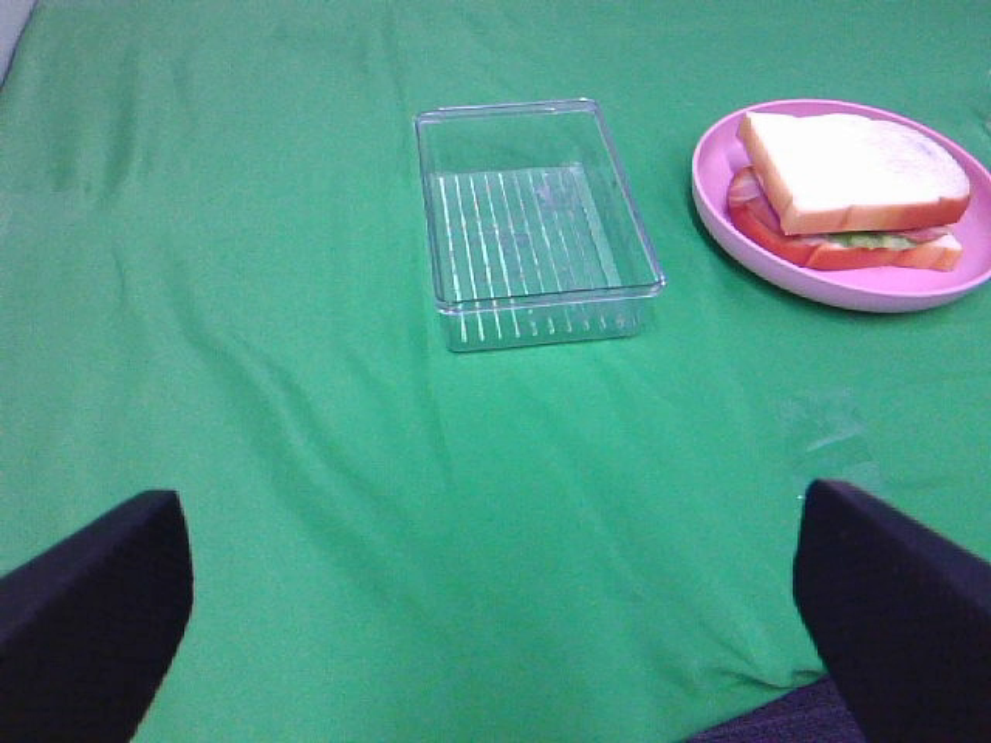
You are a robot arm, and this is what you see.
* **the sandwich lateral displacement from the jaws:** right 22.2 cm
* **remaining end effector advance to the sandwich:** 37.8 cm
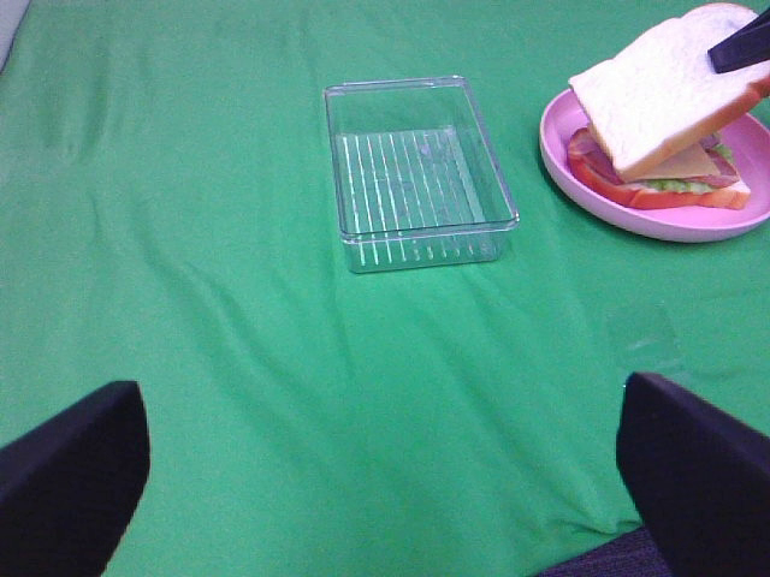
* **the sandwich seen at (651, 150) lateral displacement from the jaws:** right 21.7 cm
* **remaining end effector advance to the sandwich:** 36.7 cm
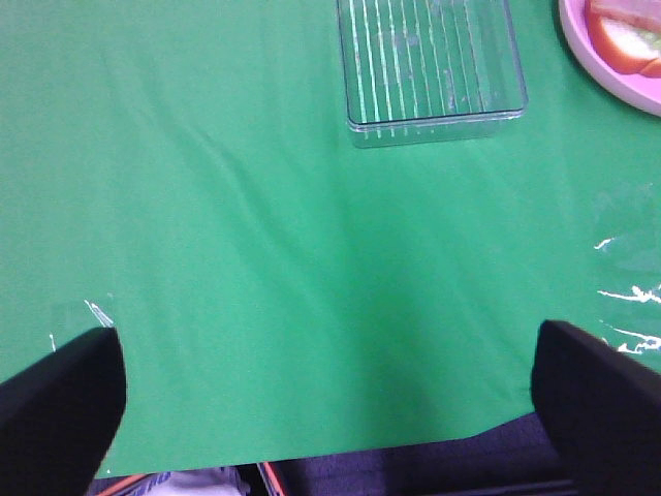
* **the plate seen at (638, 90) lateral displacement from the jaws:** right 24.3 cm
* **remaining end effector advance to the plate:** 30.2 cm
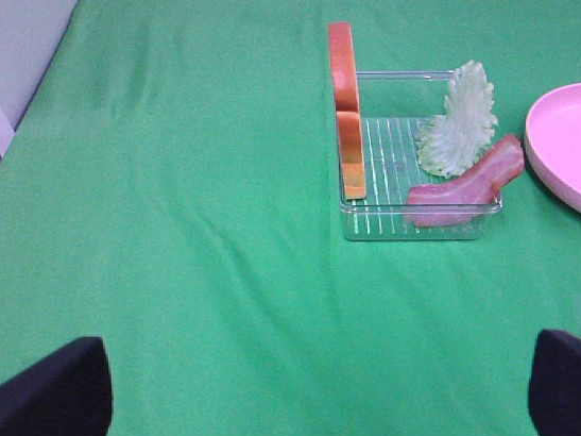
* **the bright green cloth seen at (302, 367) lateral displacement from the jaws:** left 1.0 cm
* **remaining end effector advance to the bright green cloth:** 22.3 cm
